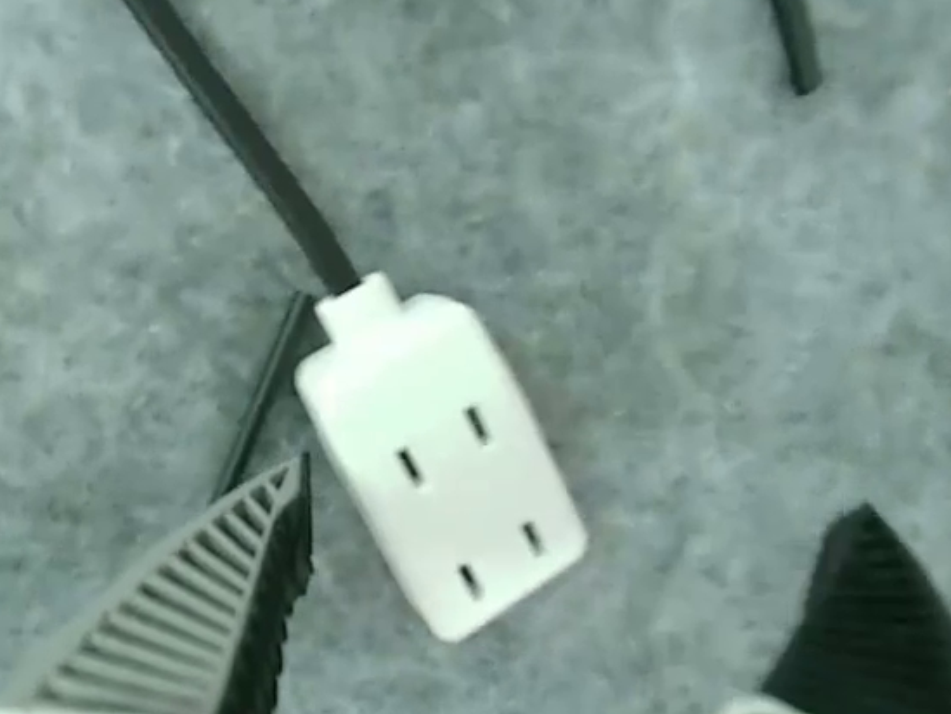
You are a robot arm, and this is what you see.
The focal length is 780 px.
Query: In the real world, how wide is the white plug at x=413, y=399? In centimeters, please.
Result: approx. 2.9 cm
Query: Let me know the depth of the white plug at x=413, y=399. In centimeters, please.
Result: approx. 11.3 cm
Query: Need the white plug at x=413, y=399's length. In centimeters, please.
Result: approx. 5.5 cm
